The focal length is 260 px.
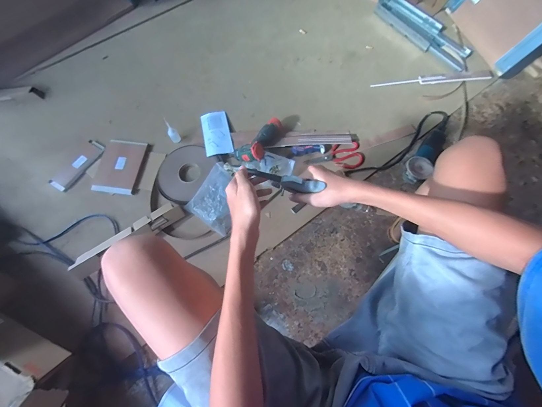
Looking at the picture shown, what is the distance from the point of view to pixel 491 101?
107.7cm

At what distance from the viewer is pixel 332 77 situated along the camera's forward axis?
1099 mm

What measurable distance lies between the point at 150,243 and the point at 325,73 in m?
1.067

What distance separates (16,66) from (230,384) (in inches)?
66.60

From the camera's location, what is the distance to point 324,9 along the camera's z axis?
1320mm

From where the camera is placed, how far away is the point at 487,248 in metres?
0.329

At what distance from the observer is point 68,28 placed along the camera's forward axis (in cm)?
133.6

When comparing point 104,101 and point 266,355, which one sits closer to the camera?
point 266,355

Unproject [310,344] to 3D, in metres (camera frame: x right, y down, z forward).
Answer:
(0.117, 0.418, 0.774)

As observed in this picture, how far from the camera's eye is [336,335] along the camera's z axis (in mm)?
506

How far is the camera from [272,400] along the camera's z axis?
0.334m

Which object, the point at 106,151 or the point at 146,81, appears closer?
the point at 106,151

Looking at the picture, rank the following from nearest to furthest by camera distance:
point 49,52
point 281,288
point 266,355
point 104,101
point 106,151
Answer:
point 266,355 → point 281,288 → point 106,151 → point 104,101 → point 49,52

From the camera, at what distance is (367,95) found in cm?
101.7

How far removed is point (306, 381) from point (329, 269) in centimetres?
50.2

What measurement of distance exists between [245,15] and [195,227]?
42.10 inches

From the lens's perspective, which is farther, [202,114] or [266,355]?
[202,114]

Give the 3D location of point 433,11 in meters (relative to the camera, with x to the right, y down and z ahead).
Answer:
(0.823, -0.968, 1.313)

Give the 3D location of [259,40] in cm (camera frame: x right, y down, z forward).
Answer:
(-5.3, -77.5, 123.4)

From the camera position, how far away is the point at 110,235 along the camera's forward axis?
2.885 feet

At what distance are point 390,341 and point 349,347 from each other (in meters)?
0.087

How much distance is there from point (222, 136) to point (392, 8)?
3.548 ft

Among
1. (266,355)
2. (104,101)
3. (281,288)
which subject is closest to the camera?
(266,355)
